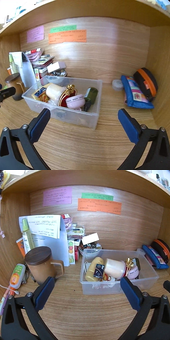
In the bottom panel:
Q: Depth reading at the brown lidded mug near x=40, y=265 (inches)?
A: 7.4 inches
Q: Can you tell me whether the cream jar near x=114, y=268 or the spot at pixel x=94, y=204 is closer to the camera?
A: the cream jar near x=114, y=268
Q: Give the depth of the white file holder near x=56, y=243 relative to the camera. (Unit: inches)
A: 11.2 inches
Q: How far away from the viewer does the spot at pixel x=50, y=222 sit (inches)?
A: 8.0 inches
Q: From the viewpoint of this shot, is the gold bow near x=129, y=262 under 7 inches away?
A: no
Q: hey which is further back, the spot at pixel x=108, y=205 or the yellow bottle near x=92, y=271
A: the spot at pixel x=108, y=205
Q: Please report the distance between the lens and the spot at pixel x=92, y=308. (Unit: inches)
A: 7.4 inches
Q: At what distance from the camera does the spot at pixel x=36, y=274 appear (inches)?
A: 7.8 inches
